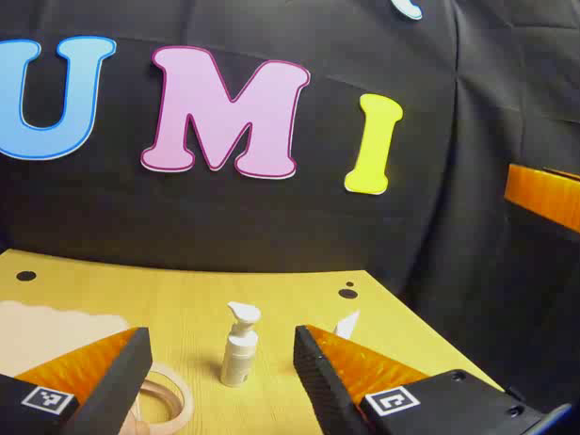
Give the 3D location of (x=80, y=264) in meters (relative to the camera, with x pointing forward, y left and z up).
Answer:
(0.650, 0.533, -0.152)

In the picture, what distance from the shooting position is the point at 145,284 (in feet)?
2.158

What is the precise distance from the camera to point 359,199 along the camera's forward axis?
2.757 ft

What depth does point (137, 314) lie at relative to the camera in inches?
21.57

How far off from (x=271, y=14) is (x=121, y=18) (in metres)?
0.353

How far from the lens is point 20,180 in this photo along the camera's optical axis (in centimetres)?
49.3

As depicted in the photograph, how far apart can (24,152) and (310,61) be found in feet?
2.349

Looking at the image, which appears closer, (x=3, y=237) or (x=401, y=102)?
(x=3, y=237)

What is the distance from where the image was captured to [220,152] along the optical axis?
0.648 m

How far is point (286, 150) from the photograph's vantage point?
704 mm

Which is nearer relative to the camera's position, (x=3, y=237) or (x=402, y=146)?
(x=3, y=237)

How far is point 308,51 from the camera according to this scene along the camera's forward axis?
2.113 ft

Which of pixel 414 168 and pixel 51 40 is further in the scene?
pixel 414 168

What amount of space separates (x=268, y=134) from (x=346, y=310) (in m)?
0.518

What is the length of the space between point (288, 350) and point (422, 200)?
673mm

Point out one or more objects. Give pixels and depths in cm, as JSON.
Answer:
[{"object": "white tube", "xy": [347, 323], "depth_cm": 43.1}, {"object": "white pump bottle", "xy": [239, 352], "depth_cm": 38.3}, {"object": "pale pink suitcase", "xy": [27, 333], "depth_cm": 24.5}]

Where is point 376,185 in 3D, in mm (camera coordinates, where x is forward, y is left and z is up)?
(844, -248, 97)

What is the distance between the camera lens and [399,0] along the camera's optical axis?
0.688 metres
